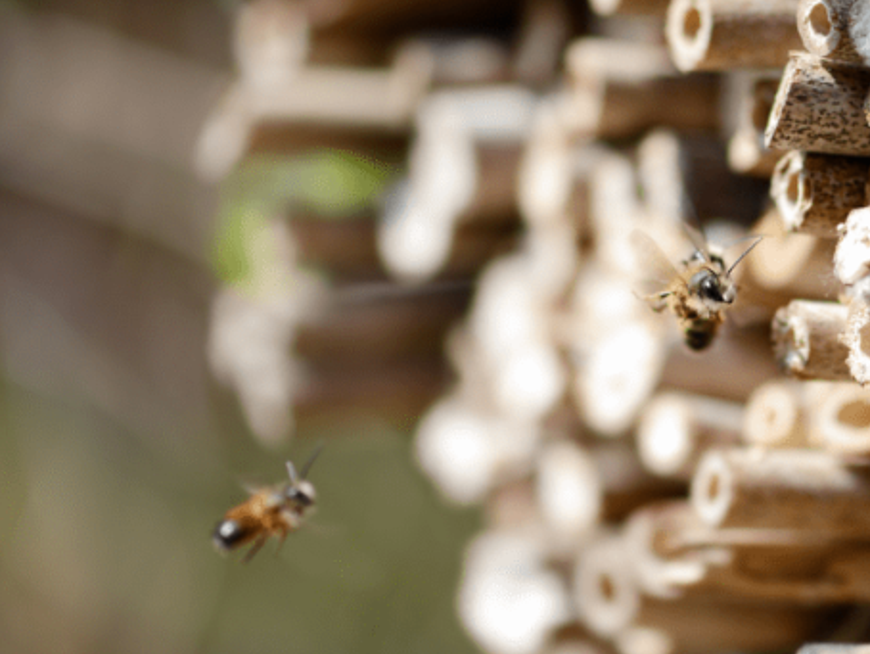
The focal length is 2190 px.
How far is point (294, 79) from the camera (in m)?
0.317
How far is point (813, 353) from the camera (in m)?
0.211
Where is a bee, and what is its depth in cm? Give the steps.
Position in the image: (688, 284)
Endpoints: (635, 234), (721, 317)
Apparent span = sqrt((721 - 635)^2 + (317 - 234)^2) = 120 px
Real span: about 1.3 cm
Distance from the camera = focal length * real span / apparent span = 2190 * 1.3 / 120 = 23.7 cm
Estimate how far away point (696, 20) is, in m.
0.218
